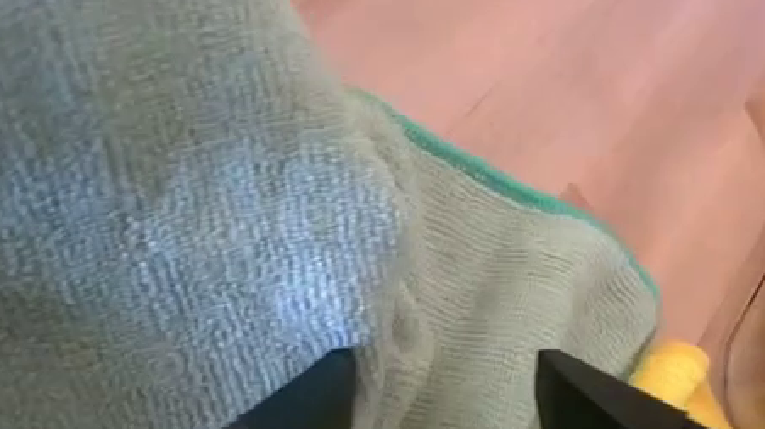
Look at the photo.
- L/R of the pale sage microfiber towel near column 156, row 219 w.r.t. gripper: left
